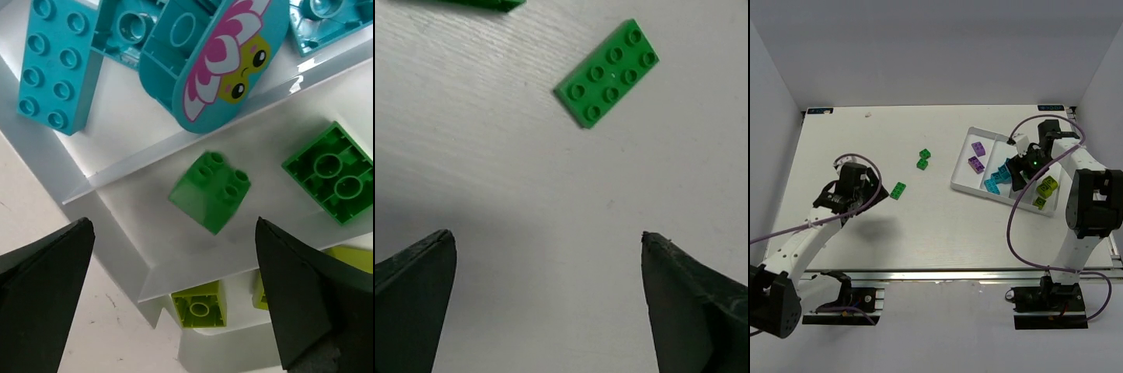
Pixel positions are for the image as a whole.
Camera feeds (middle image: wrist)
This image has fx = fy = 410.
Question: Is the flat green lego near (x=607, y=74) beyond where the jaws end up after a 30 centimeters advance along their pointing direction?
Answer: no

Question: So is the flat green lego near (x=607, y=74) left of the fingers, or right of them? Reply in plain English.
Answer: Horizontally, the flat green lego near (x=607, y=74) is offset from the gripper to the right.

